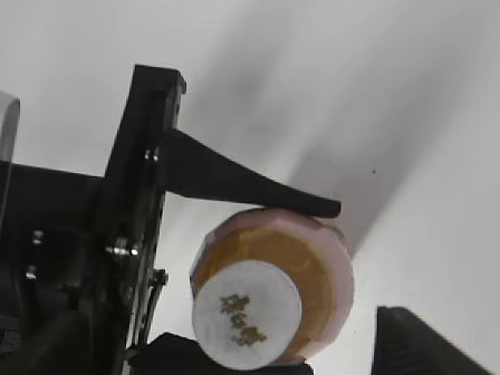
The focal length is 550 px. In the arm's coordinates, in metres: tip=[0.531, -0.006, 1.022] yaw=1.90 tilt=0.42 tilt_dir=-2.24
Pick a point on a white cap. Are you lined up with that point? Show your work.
White cap: at (249, 306)
Where the gripper would land: (256, 320)
Gap right in the image ≈ -0.002 m
Gap up in the image ≈ 0.004 m
Image right, in the arm's axes = (cos(yaw), sin(yaw)) = (cos(1.90), sin(1.90)) = (-0.323, 0.946)
Image up, in the arm's axes = (-sin(yaw), cos(yaw)) = (-0.946, -0.323)
Move = gap right × image right + gap up × image up = -0.002 × (-0.323, 0.946) + 0.004 × (-0.946, -0.323) = (-0.003, -0.003) m
New position = tip + move = (0.531, -0.006) + (-0.003, -0.003) = (0.528, -0.009) m
Distance to move = √((-0.003)² + (-0.003)²) = 0.004 m
Lined up (within 0.02 m)? 0.004 < 0.02, so yes
